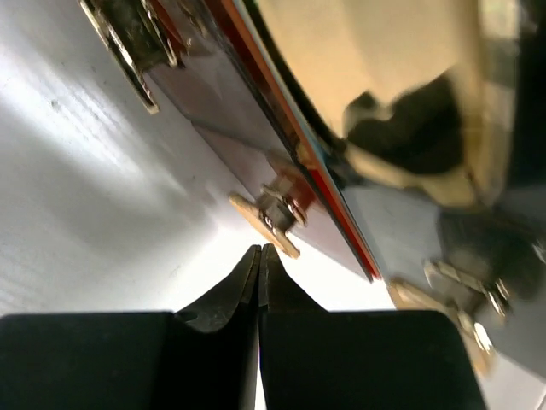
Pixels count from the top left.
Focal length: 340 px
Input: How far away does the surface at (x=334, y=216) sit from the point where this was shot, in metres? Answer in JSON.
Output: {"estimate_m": 0.115}
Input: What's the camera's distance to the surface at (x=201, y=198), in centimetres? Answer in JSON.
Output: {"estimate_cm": 16.2}
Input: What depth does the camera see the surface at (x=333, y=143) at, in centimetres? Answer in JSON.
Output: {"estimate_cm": 8.0}
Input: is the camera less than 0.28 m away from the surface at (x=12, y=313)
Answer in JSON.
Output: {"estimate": true}
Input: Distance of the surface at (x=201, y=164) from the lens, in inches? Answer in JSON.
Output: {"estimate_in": 6.1}
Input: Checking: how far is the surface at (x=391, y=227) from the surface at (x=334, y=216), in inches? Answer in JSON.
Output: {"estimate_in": 1.0}
